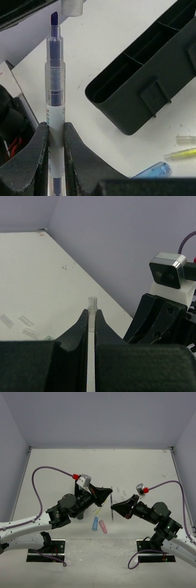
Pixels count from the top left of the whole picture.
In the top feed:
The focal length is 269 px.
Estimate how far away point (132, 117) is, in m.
0.404
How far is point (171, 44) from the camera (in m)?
0.362
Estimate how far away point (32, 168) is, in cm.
8.5
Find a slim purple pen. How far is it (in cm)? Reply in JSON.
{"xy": [54, 76], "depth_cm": 12.6}
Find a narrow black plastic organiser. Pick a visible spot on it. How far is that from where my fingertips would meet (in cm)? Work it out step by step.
Where the fingertips would meet: pixel (57, 123), depth: about 14.9 cm
Narrow black plastic organiser: pixel (156, 69), depth: about 37.3 cm
Ahead = object depth - fingertip depth = 37.3 - 14.9 = 22.4 cm
Right of the fingertips: about 13.7 cm
Down from the fingertips: about -4.8 cm
Straight-line distance = sqrt(ahead^2 + right^2 + down^2) = sqrt(22.4^2 + 13.7^2 + (-4.8)^2) = 26.7 cm
